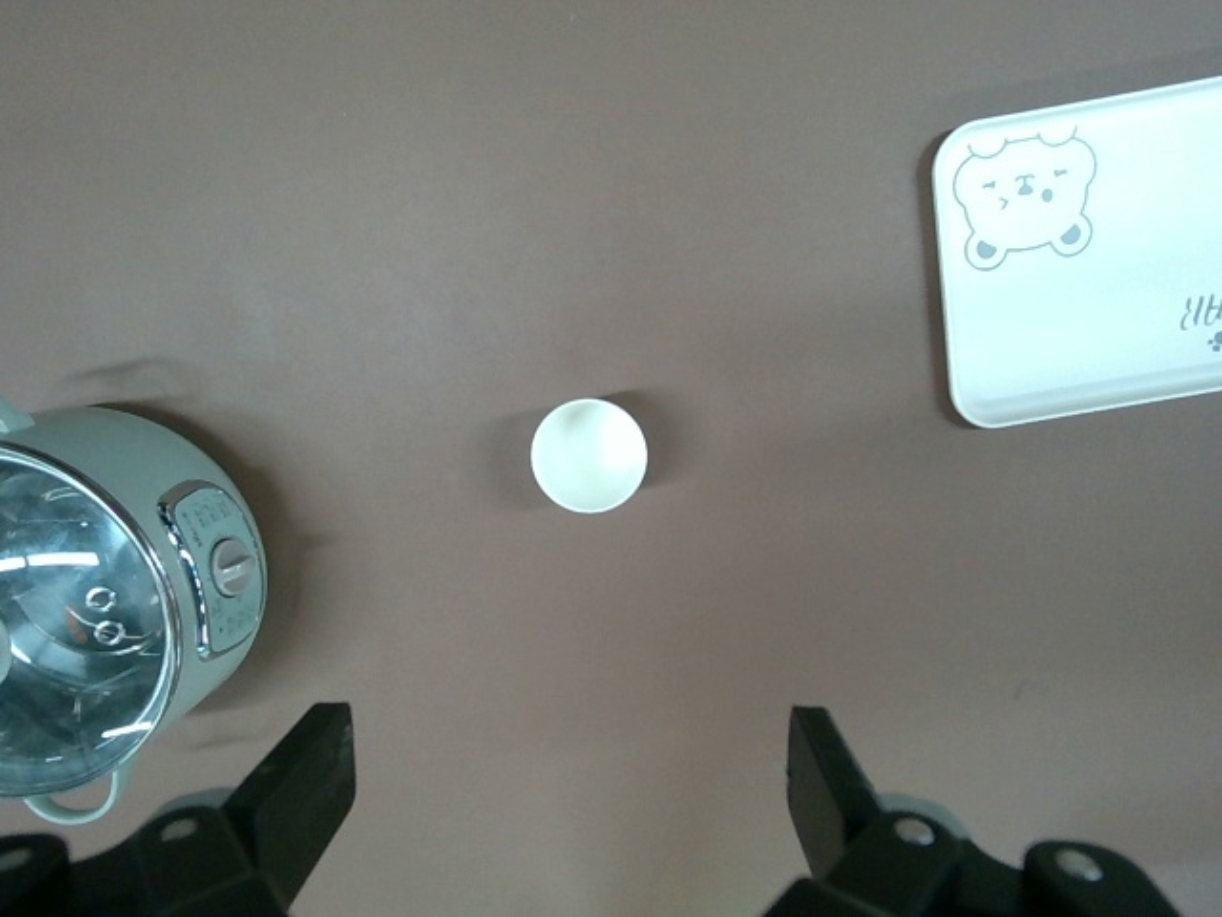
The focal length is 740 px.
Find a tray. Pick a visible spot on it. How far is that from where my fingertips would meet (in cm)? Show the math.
Where the fingertips would meet: at (570, 746), depth: about 16.4 cm
Tray: at (1079, 211), depth: about 53.6 cm
Forward = object depth - fingertip depth = 53.6 - 16.4 = 37.2 cm
Right of the fingertips: about 34.9 cm
Down from the fingertips: about -24.9 cm
Distance = sqrt(forward^2 + right^2 + down^2) = sqrt(37.2^2 + 34.9^2 + (-24.9)^2) = 56.8 cm
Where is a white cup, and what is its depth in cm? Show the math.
Location: (587, 449)
Edges: (531, 456), (646, 456)
Apparent span = 646 - 531 = 115 px
True span: about 7.6 cm
Depth = focal length * true span / apparent span = 740 * 7.6 / 115 = 48.9 cm
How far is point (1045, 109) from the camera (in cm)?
52.3
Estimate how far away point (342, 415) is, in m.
0.57
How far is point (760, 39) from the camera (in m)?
0.52
